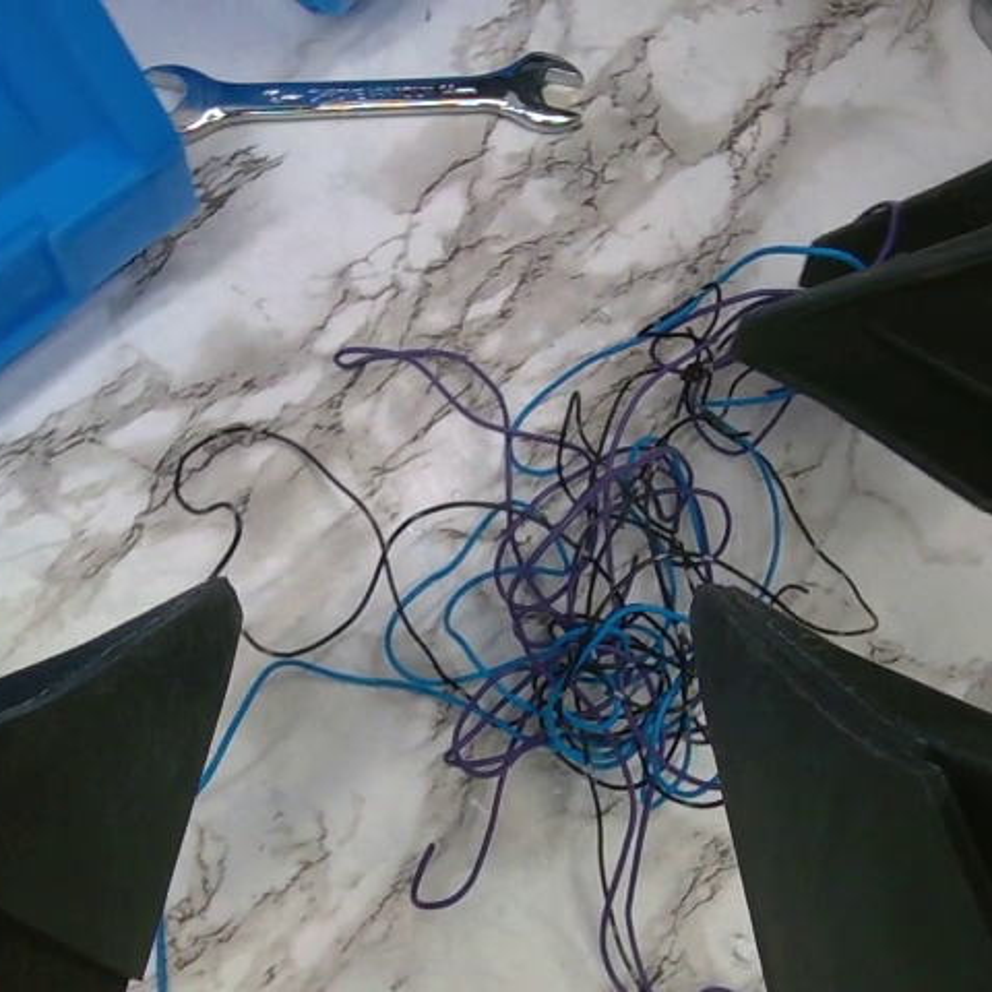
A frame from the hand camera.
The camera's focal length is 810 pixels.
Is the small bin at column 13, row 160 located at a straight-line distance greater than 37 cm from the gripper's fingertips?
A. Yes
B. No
B
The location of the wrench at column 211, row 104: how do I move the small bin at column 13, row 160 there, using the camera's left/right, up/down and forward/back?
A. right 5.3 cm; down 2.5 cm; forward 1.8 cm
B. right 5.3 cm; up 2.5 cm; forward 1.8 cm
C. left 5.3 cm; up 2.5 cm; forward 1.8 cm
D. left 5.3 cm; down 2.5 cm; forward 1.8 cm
B
